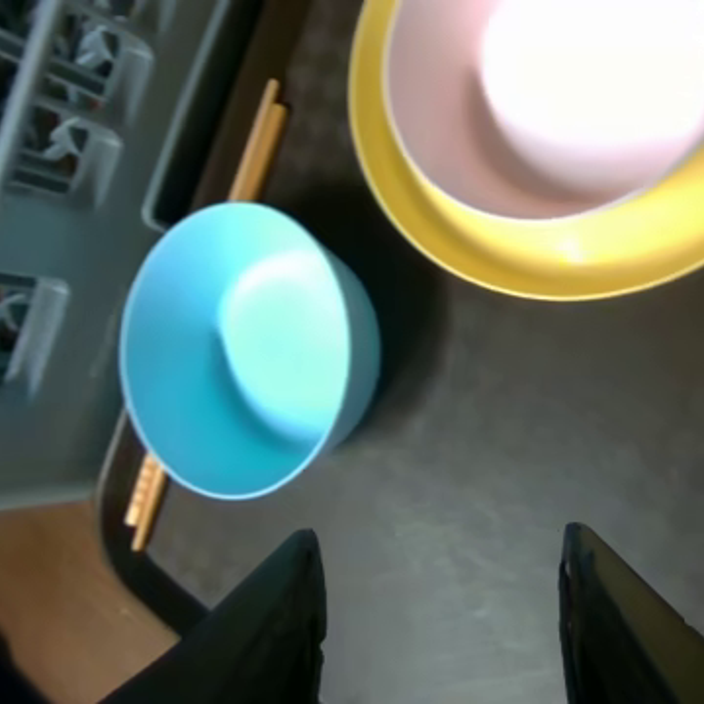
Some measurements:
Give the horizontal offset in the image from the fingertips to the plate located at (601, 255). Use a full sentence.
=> Centering the tool tip on the plate located at (601, 255) calls for a sideways translation of 6 cm to the right.
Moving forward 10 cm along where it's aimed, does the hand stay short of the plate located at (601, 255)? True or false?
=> true
